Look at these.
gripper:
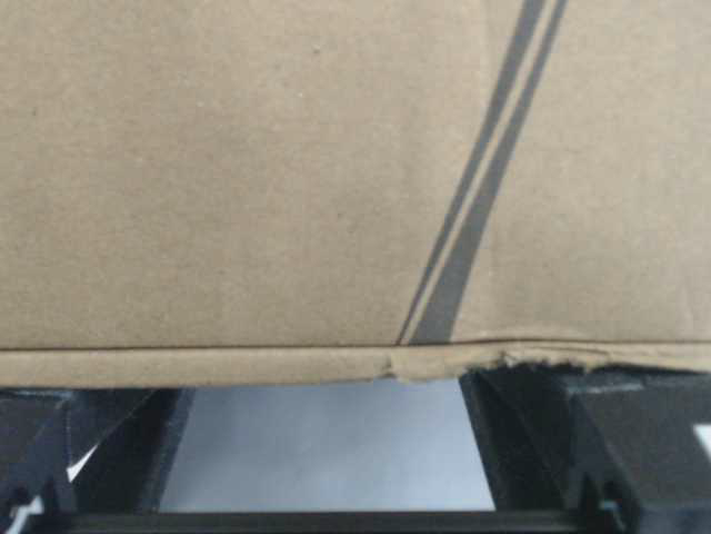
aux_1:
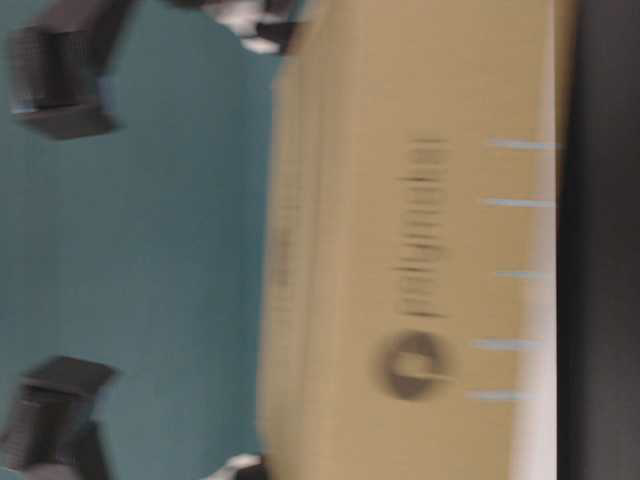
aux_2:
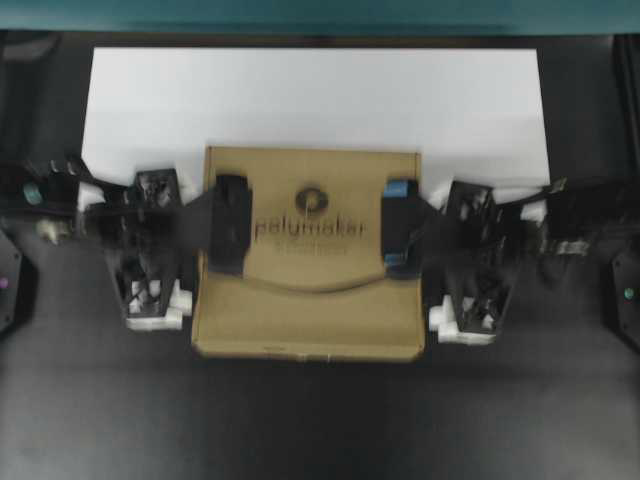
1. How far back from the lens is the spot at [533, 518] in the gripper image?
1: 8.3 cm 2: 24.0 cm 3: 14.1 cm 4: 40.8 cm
1: 8.3 cm
